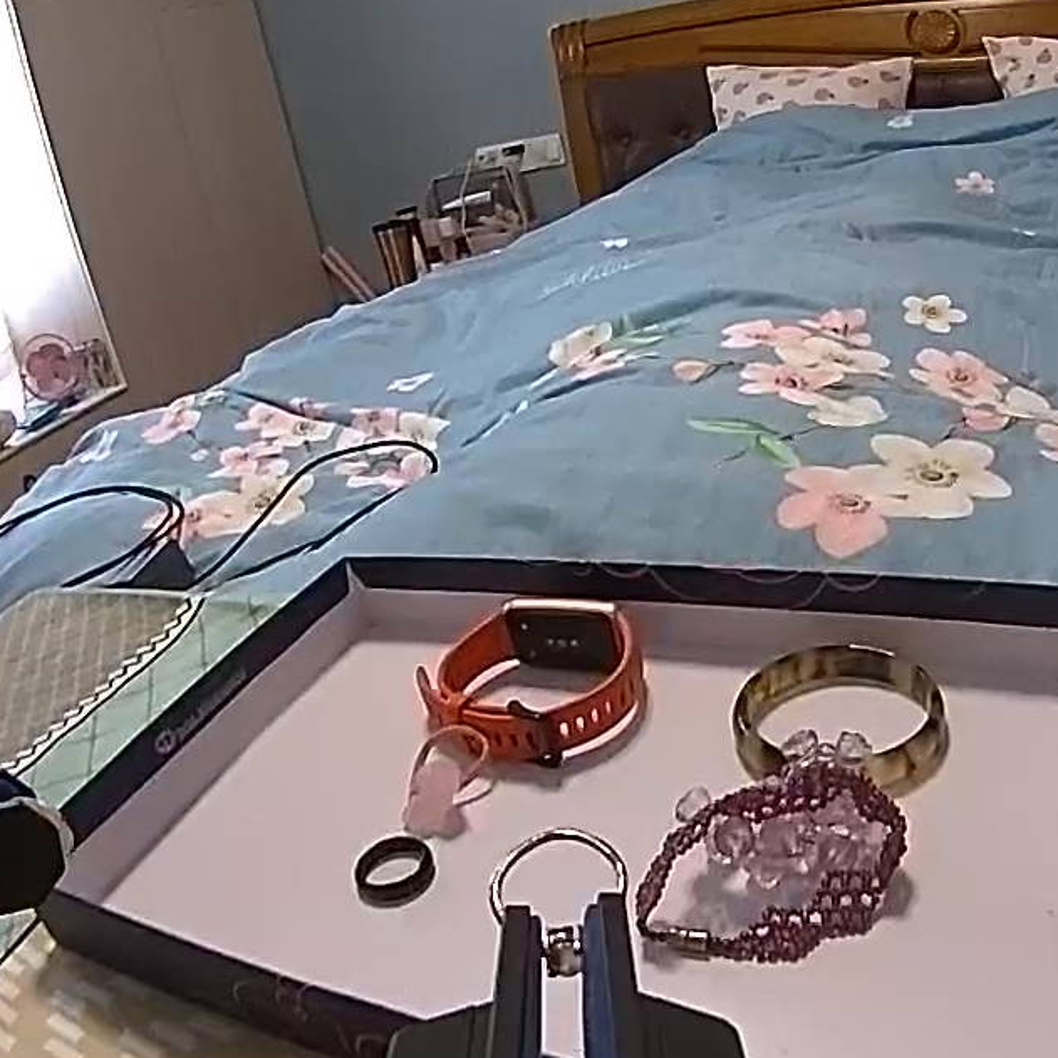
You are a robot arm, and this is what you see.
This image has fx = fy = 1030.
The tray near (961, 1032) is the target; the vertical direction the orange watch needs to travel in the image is down.
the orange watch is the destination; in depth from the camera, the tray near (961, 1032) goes farther
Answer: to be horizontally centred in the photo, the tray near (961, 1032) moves left.
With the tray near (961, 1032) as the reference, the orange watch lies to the left in the picture.
